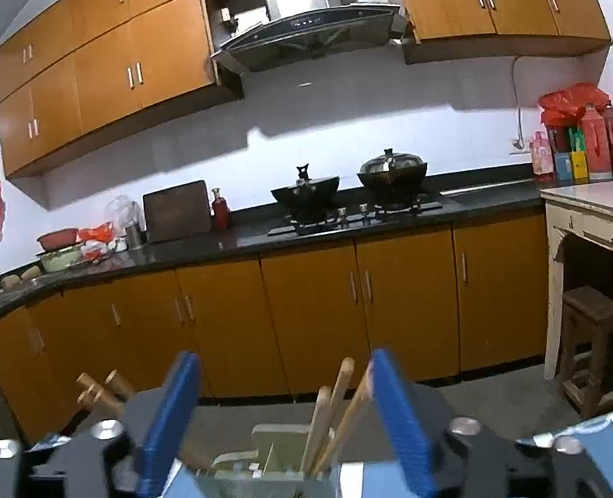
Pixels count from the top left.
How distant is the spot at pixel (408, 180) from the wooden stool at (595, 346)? roughly 100cm
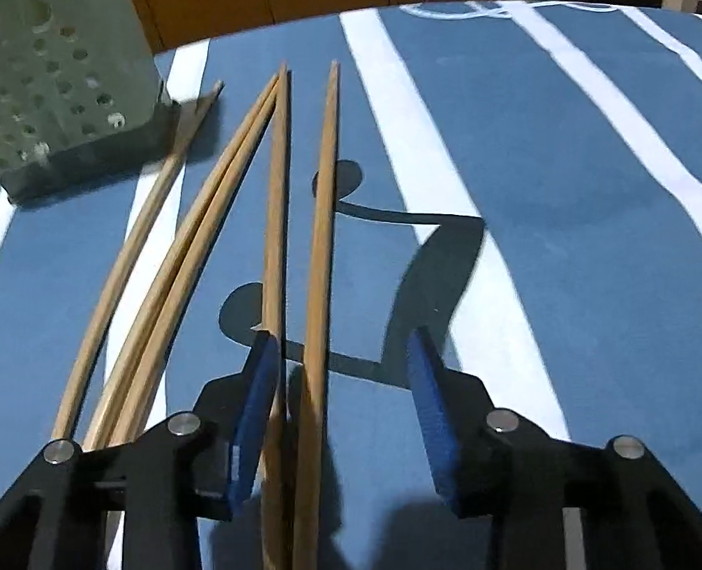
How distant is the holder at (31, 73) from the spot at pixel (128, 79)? roughly 5cm
